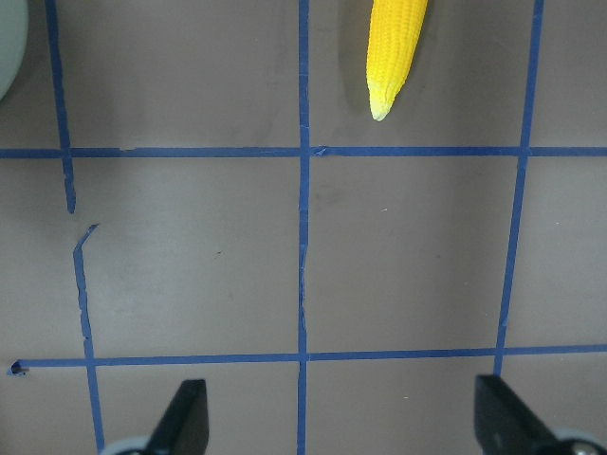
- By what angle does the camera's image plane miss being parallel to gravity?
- 76 deg
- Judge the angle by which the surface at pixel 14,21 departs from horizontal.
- 20 deg
